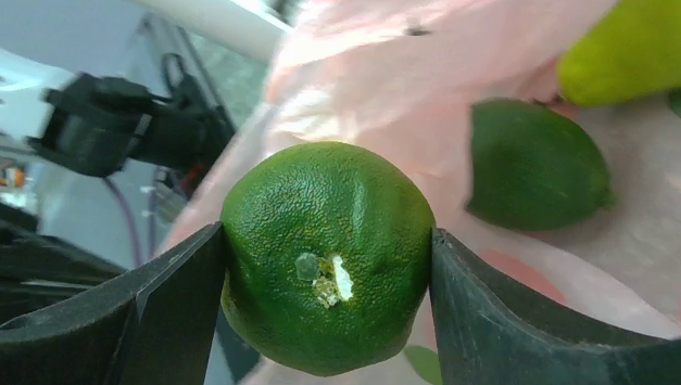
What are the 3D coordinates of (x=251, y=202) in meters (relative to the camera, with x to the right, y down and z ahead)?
(-0.025, 0.003, 0.130)

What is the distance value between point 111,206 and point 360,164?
608mm

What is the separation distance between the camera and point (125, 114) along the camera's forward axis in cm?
41.7

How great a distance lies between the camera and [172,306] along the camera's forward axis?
3.96 inches

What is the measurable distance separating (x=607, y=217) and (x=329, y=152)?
0.560 feet

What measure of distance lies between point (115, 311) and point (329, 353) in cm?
6.2

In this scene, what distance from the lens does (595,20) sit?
197 mm

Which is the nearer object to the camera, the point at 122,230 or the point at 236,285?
the point at 236,285

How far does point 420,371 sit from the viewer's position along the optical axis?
0.29 m

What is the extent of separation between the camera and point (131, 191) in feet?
2.00

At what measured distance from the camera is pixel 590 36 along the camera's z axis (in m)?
0.20

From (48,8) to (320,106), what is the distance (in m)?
0.62

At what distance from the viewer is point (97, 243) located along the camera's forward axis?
65.8 cm

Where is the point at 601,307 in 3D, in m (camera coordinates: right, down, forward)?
(0.121, 0.053, 0.218)

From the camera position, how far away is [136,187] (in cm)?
60.5

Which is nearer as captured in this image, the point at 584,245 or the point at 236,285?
the point at 236,285

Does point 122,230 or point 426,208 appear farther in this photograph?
point 122,230

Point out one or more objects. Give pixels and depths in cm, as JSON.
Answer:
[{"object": "dark green fruit", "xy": [531, 167], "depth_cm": 21.7}, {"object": "round green fruit", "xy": [327, 255], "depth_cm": 12.4}, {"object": "yellow-green fruit", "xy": [675, 27], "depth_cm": 18.2}]
